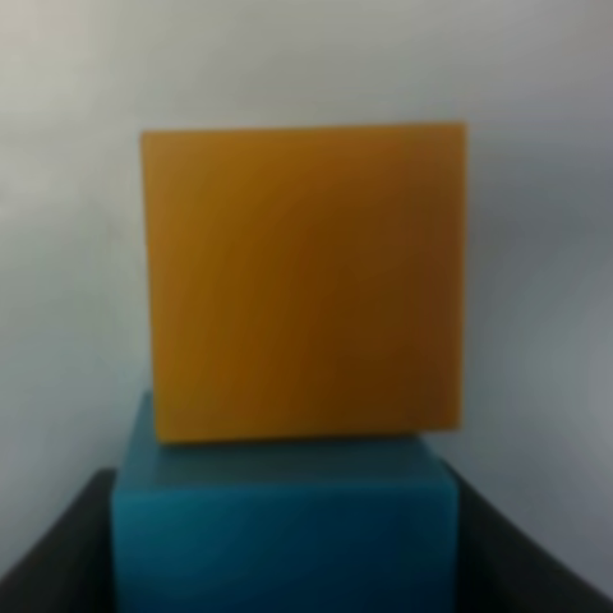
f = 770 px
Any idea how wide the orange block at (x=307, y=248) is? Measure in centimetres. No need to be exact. 4 centimeters
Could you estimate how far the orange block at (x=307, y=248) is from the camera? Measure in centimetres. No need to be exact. 10 centimeters
